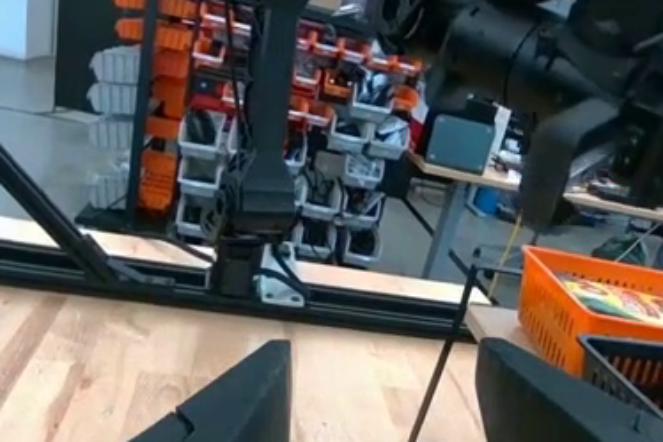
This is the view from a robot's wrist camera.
### How far must the jaws travel forward to reach the level of the orange bin at <559, 320>? Report lengths in millimetres. A rough figure will do.
228 millimeters

### left or right of the jaws: the orange bin at <559, 320>
right

